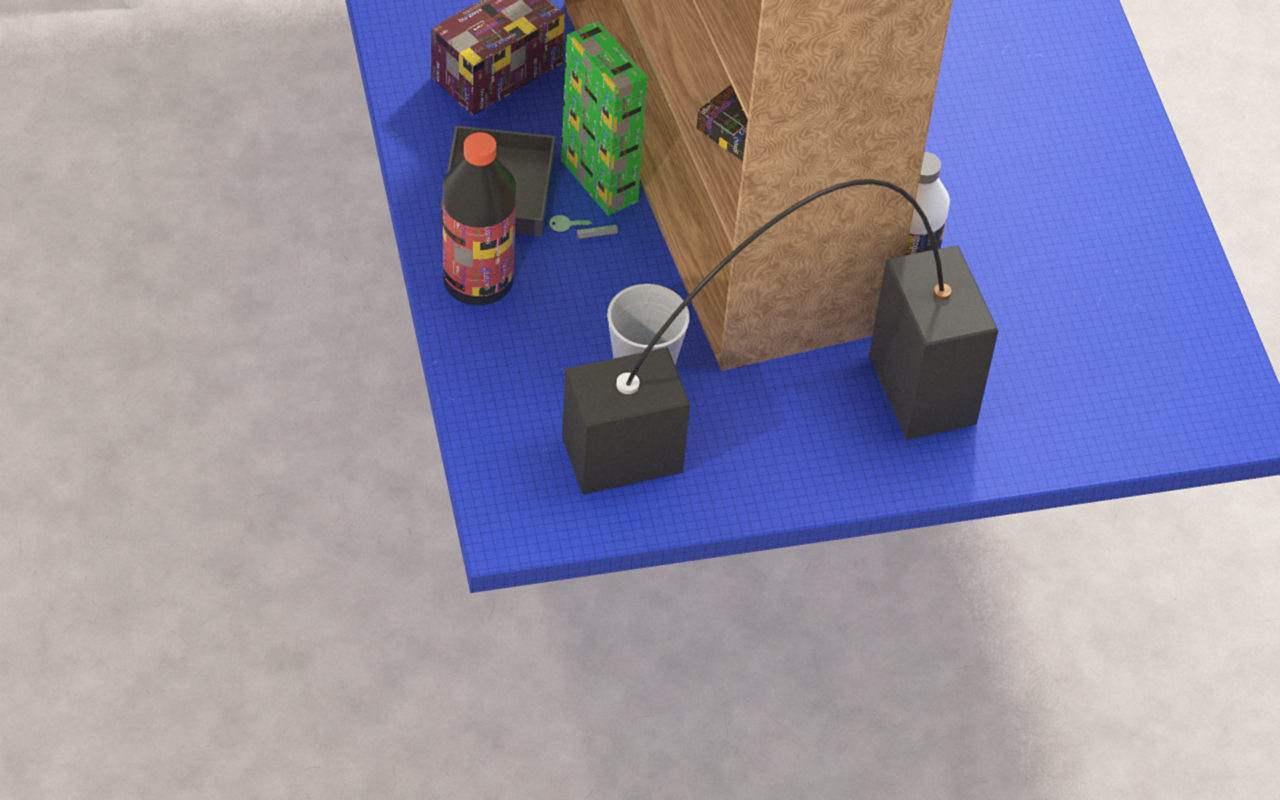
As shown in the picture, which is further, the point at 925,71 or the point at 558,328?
the point at 558,328

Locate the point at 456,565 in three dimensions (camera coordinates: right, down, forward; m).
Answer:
(-0.226, 0.204, 3.795)

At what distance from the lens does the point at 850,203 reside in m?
2.847

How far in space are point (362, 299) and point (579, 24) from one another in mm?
881

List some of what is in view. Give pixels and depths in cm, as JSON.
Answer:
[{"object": "bottle", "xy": [479, 225], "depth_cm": 292.9}]

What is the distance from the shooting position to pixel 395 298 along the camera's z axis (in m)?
4.045

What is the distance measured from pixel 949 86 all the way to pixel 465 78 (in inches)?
20.15

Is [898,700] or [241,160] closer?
[898,700]

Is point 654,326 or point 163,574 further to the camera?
point 163,574

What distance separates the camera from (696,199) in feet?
10.226

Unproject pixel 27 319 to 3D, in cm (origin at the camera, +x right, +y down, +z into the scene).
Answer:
(-79.4, -10.4, 399.3)

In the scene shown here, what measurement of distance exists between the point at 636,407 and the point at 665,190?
37.4cm

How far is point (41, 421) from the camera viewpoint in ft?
12.780

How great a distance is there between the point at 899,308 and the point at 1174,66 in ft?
5.319

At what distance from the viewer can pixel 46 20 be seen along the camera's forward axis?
4.315 m

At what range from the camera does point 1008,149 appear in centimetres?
318.7

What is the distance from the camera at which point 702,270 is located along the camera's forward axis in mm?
3061

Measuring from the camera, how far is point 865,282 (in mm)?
2953
